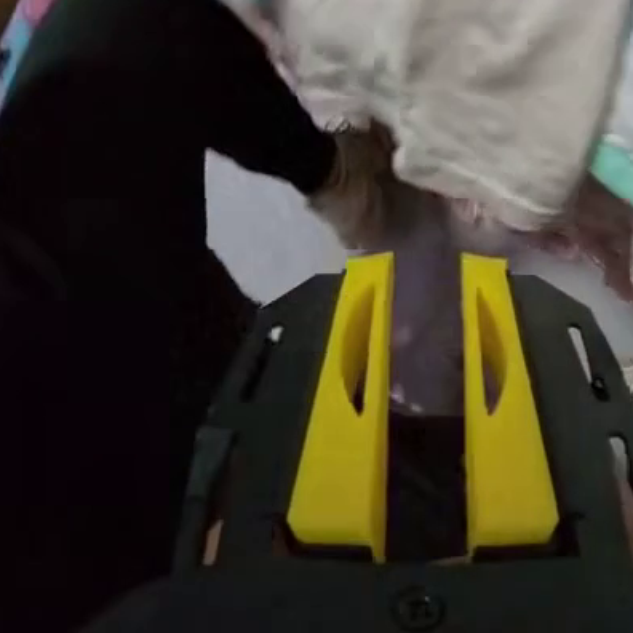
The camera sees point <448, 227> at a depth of 795 mm.
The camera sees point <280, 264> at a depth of 1158 mm.
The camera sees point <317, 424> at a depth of 79 mm.
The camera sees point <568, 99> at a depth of 164 mm.
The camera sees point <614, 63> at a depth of 140 mm.
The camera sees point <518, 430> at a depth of 70 mm.
